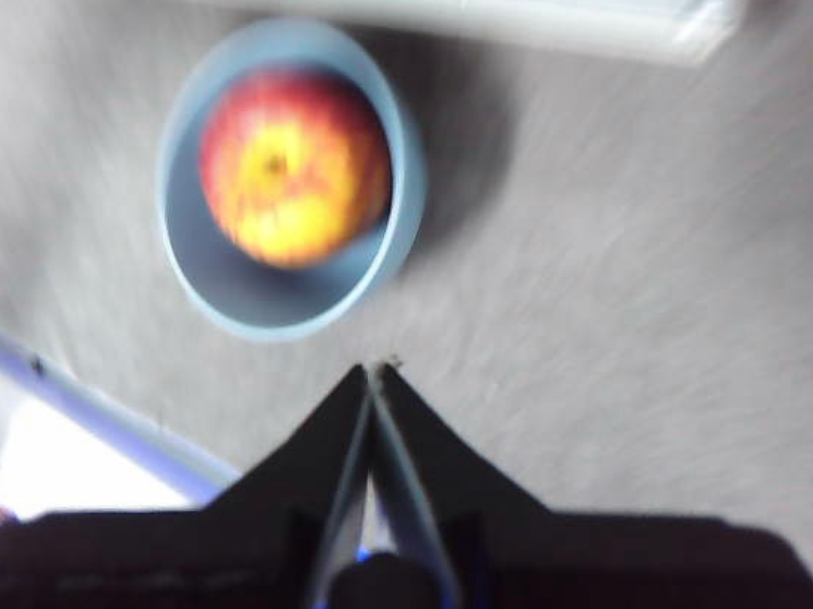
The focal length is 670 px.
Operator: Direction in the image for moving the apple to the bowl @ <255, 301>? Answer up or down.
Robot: down
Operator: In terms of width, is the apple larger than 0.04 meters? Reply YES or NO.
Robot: YES
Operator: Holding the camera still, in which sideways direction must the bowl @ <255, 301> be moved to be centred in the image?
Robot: right
